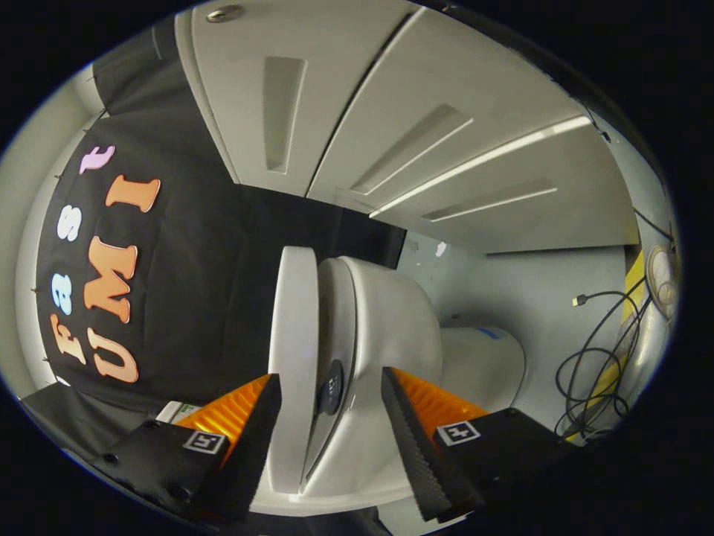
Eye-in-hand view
Measured from the camera, pixel 497,287 is 410 millimeters away.
The camera sees pixel 514,312 at a depth of 357 millimeters.
The photo places pixel 266,243 at a depth of 968 millimeters.
The photo places pixel 255,284 at a depth of 971 millimeters.
